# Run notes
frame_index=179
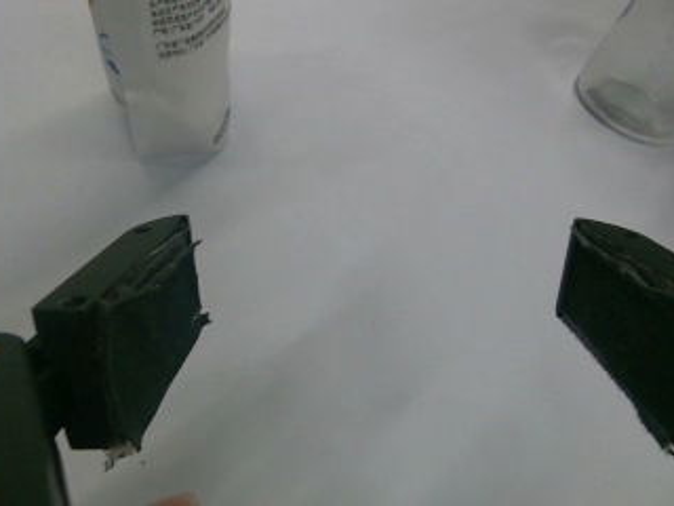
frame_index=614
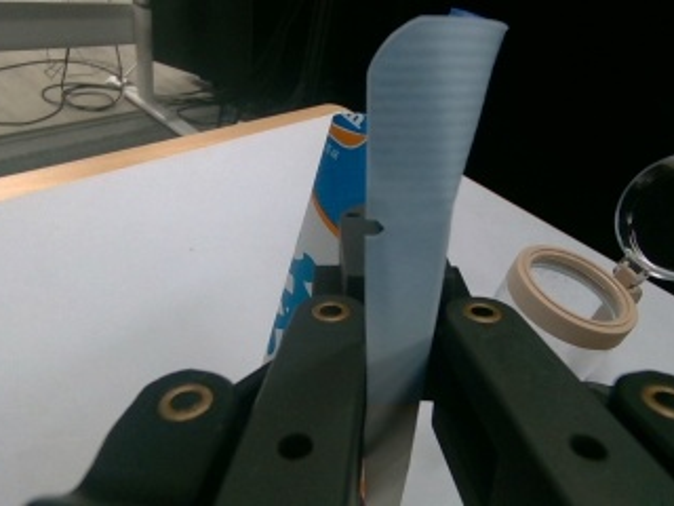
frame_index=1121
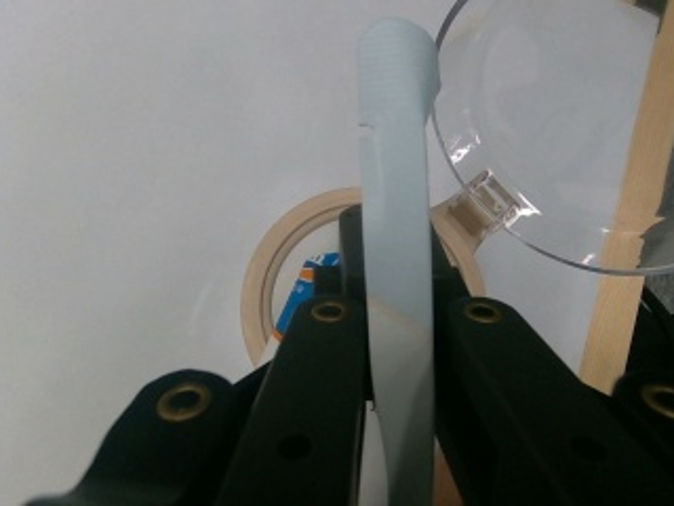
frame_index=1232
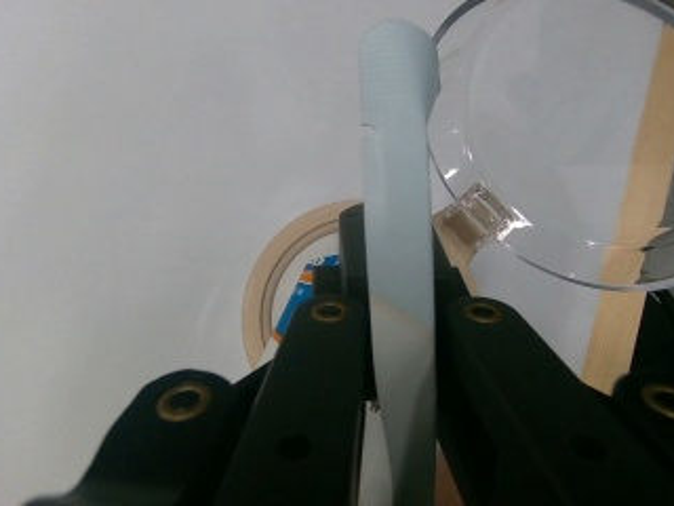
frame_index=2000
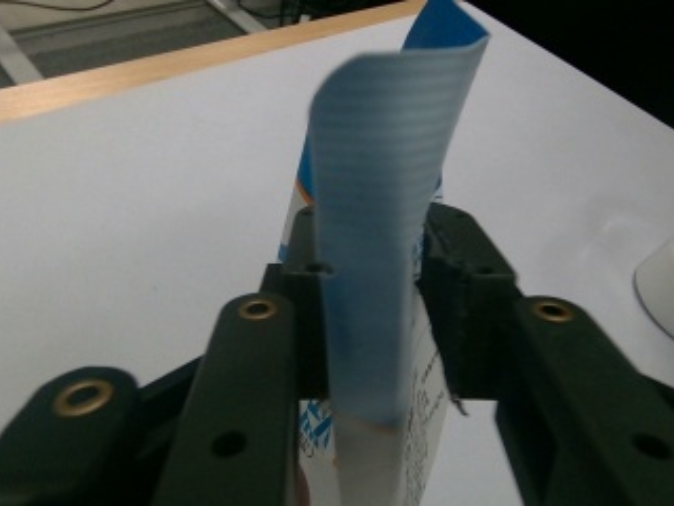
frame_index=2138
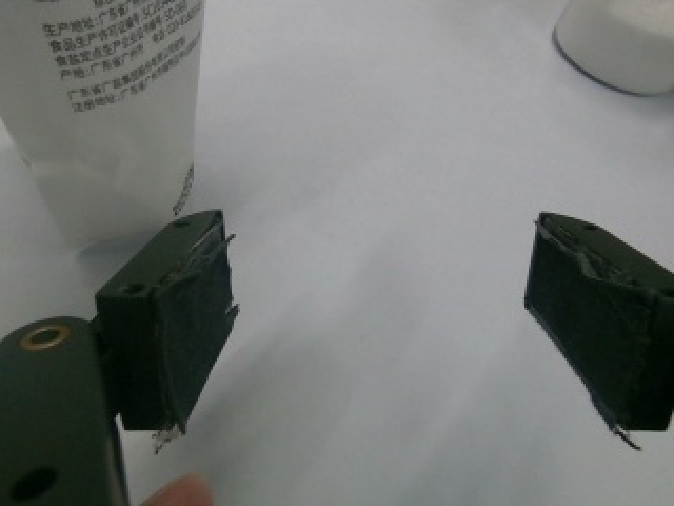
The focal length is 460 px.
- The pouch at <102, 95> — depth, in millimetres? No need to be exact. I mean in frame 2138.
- The camera is 100 millimeters from the pouch at <102, 95>.
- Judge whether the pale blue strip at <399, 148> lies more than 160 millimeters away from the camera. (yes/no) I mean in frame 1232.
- no
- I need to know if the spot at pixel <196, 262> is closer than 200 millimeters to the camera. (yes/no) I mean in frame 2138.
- yes
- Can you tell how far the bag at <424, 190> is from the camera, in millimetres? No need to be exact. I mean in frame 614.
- Estimated at 71 millimeters.
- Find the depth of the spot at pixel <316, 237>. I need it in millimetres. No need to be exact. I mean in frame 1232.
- The spot at pixel <316, 237> sits about 155 millimeters away.
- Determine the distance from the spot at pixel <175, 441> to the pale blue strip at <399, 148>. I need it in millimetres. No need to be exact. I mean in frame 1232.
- About 55 millimeters, straight-line.
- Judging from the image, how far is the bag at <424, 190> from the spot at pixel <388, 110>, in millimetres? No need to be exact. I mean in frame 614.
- About 13 millimeters apart.
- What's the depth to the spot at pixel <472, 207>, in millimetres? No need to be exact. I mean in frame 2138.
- I'd estimate 180 millimeters.
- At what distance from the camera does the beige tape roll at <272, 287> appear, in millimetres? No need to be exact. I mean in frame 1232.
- 150 millimeters.
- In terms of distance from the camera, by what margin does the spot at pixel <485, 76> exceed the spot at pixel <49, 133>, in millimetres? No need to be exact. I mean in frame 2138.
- The spot at pixel <485, 76> sits 137 millimeters further back.
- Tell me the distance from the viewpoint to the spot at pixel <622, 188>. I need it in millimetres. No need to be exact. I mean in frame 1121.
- The camera is 265 millimeters from the spot at pixel <622, 188>.
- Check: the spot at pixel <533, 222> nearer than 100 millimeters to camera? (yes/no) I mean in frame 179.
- no
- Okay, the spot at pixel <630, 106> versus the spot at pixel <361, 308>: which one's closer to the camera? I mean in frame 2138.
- The closer one is the spot at pixel <361, 308>.
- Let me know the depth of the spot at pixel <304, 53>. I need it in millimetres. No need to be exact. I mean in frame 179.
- Close to 256 millimeters.
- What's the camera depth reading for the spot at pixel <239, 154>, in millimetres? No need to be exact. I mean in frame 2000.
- 313 millimeters from the camera.
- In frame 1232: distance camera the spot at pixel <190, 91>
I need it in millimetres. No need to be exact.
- Approximately 261 millimeters.
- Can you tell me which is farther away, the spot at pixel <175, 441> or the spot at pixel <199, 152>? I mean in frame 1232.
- That's the spot at pixel <199, 152>.
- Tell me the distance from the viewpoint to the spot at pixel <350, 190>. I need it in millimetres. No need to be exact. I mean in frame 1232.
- Depth: 254 millimeters.
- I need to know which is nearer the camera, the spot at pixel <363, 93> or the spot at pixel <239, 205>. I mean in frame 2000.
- Going with the spot at pixel <363, 93>.
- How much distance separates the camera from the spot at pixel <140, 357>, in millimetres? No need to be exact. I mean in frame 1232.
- About 236 millimeters from the camera.
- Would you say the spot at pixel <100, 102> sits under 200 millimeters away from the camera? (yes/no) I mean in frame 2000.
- no
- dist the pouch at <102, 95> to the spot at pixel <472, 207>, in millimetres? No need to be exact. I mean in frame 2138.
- approx 133 millimeters
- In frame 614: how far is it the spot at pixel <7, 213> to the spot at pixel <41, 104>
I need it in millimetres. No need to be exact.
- It's about 1703 millimeters.
